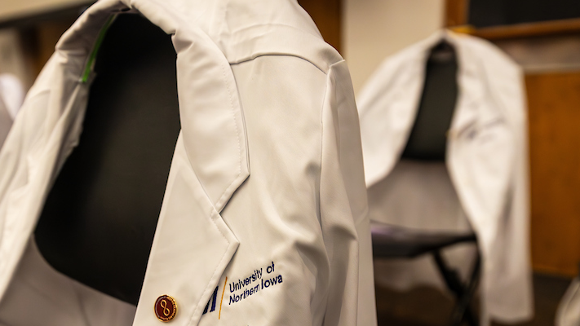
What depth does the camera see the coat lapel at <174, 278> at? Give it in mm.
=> 697 millimeters.
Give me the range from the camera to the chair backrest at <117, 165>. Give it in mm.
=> 801 millimeters.
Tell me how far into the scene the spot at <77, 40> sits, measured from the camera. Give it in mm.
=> 822 millimeters.
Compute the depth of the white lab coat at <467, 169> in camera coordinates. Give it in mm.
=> 1533 millimeters.
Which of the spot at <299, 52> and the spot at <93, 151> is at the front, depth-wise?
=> The spot at <299, 52>.
